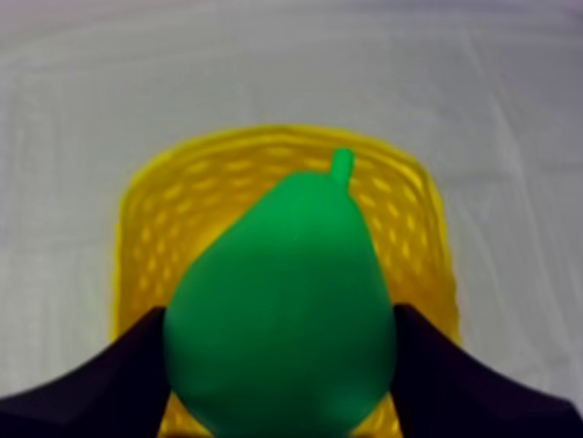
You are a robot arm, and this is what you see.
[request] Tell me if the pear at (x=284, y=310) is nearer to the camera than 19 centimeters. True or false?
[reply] True.
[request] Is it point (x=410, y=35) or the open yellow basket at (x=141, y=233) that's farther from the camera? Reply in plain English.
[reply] Of point (x=410, y=35) and the open yellow basket at (x=141, y=233), the camera is farther from point (x=410, y=35).
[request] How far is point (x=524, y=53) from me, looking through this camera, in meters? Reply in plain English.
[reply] Point (x=524, y=53) is at a depth of 0.45 meters.
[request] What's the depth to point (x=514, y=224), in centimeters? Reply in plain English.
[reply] The range from the camera to point (x=514, y=224) is 37 centimeters.
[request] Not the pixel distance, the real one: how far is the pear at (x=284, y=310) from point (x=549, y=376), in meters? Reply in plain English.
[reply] The Euclidean distance from the pear at (x=284, y=310) to point (x=549, y=376) measures 0.33 meters.
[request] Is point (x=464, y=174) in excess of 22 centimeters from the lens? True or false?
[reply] True.
